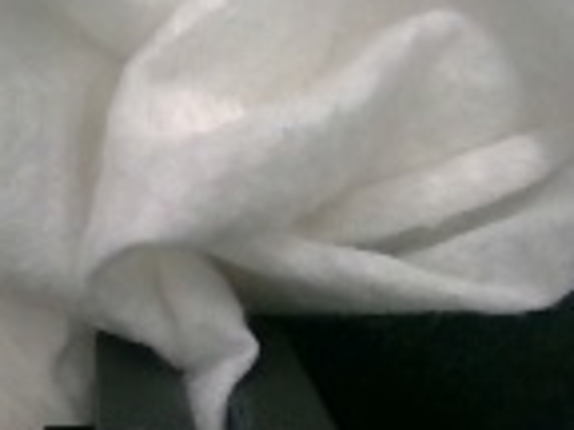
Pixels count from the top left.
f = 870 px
Query: At what distance from the camera does the wipe near (x=249, y=93) appear?
Result: 9.5cm
Query: Measure how far point (x=193, y=173) and the wipe near (x=249, y=93) are from each other.
Result: 1.1cm
Query: What's the camera depth reading for point (x=1, y=77)?
Result: 8.8cm
Query: I'm checking: point (x=193, y=173) further than 4cm from the camera? (Y/N)
Result: Y
Query: how far is it point (x=1, y=77) to point (x=548, y=308)
Result: 6.3cm
